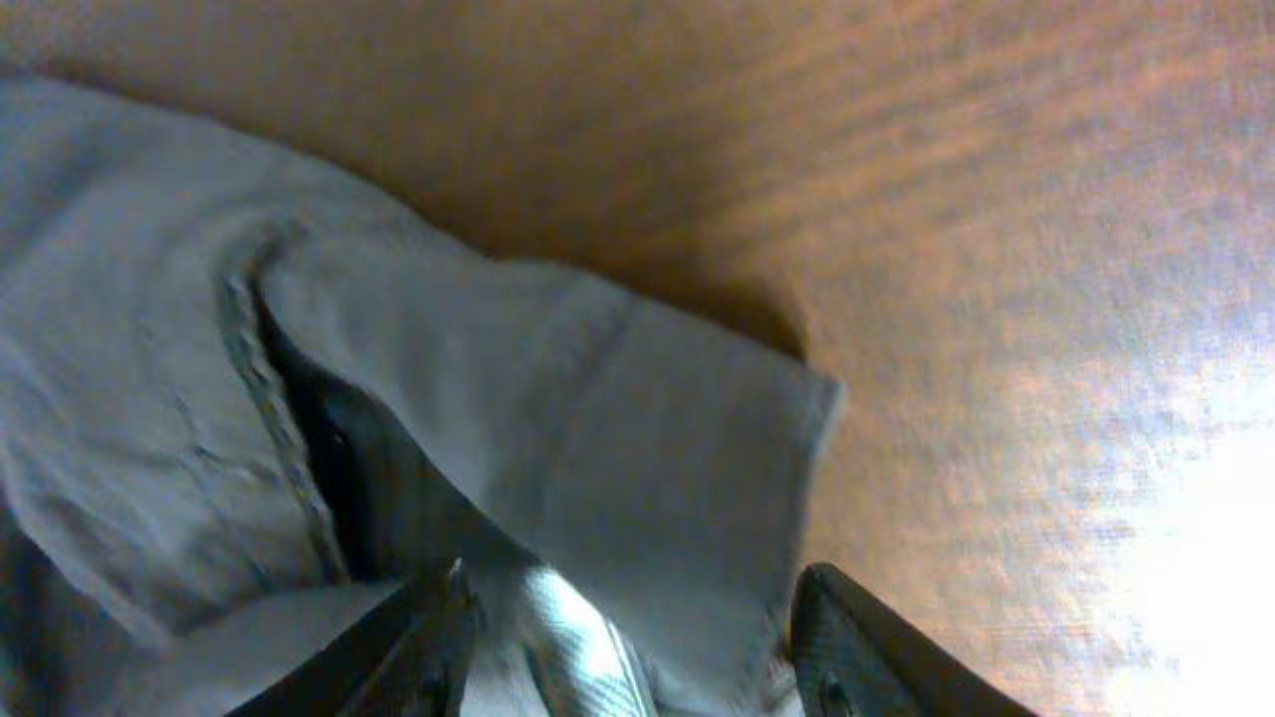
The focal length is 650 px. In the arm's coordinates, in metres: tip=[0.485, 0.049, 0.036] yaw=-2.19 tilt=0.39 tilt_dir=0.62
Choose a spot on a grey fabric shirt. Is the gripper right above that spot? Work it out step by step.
Grey fabric shirt: pixel (608, 421)
Spot straight below the gripper: (667, 535)
Gap right in the picture ≈ -0.013 m
Gap up in the picture ≈ 0.017 m
Picture right, in the arm's axes = (cos(yaw), sin(yaw)) = (cos(-2.19), sin(-2.19)) = (-0.580, -0.814)
Picture up, in the arm's axes = (-sin(yaw), cos(yaw)) = (0.814, -0.580)
Move = gap right · picture right + gap up · picture up = -0.013 · (-0.580, -0.814) + 0.017 · (0.814, -0.580) = (0.021, 0.001) m
New position = tip + move = (0.485, 0.049) + (0.021, 0.001) = (0.506, 0.050) m
Distance to move = √(0.021² + 0.001²) = 0.021 m
Lined up (within 0.02 m)? 0.021 ≥ 0.02, so no
